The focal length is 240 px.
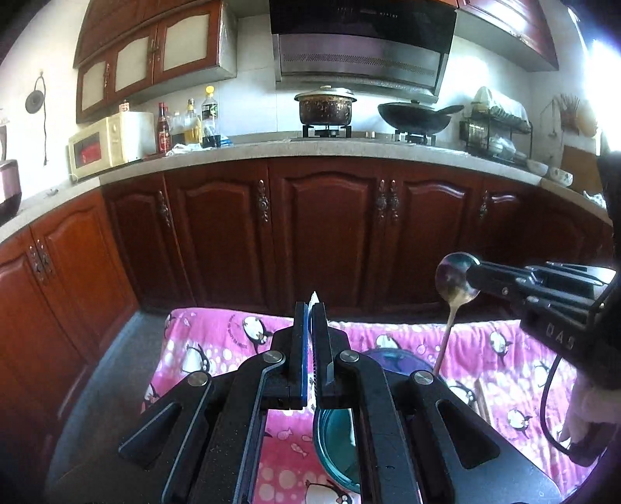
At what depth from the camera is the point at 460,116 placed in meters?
1.038

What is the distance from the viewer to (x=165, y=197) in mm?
777

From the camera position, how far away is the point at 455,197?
74.9 centimetres

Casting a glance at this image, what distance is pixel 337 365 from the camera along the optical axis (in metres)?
0.078

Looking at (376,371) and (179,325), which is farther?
(179,325)

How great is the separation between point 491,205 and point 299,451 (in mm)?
1025

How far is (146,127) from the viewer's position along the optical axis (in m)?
0.981

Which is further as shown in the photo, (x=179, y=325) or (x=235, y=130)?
(x=235, y=130)

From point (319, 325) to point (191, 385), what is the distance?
0.059m

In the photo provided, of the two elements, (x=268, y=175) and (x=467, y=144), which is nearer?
(x=268, y=175)

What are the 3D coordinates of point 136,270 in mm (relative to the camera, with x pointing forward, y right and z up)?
(945, -826, -79)

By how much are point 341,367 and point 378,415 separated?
0.085 ft

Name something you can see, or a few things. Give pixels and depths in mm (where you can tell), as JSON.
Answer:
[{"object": "metal spoon", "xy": [454, 279], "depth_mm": 152}, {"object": "microwave", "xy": [108, 143]}, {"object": "pink penguin cloth", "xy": [217, 341], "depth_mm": 313}]

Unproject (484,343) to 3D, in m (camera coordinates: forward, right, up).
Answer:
(0.273, 0.271, -0.138)

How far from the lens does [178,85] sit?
92.7cm

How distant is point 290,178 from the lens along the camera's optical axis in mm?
750

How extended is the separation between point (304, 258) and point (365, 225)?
0.828ft

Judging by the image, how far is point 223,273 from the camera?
36.83 inches
